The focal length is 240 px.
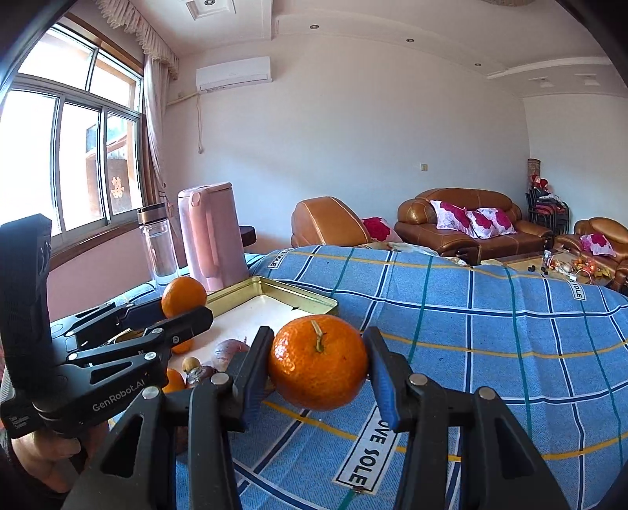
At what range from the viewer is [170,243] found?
0.409 m

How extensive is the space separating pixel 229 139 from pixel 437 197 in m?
2.340

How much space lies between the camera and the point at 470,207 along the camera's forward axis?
2.383 meters

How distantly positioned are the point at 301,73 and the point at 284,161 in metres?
1.074

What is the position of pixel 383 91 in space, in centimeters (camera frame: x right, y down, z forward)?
(77.1, -206.9, 214.0)

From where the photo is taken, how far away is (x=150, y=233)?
0.373 metres

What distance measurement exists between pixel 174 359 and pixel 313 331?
0.946 ft

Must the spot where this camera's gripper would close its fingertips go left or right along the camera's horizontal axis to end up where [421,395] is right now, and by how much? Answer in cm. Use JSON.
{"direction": "right", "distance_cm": 3.2}

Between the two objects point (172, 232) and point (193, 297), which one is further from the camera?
point (172, 232)

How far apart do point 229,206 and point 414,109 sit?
9.462 ft

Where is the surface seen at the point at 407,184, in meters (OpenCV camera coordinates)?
(1.065, -1.002, 2.567)

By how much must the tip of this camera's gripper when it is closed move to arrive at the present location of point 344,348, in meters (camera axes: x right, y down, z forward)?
(0.010, -0.005, -0.035)

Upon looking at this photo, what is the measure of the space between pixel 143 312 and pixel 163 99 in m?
2.731

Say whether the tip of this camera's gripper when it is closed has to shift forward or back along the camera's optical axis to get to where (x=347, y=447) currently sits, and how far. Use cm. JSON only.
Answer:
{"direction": "forward", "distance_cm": 3.8}

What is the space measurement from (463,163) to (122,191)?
3.826 m

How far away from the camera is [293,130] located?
220.4 cm

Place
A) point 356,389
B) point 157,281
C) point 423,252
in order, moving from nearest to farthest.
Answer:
point 356,389 < point 157,281 < point 423,252

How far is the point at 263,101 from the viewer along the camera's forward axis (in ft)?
6.646

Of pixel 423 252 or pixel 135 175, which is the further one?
pixel 135 175

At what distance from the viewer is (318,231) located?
4.388 ft

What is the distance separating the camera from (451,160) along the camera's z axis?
2515mm

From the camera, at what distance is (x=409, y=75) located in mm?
2080

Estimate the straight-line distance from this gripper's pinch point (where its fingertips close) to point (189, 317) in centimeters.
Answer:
8.9

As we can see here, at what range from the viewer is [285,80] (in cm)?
196.4

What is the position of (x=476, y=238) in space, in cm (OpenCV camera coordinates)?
(154.8, -30.6, 196.0)

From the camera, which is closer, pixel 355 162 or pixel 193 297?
pixel 193 297

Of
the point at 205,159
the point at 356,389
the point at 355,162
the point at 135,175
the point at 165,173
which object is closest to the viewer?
the point at 356,389
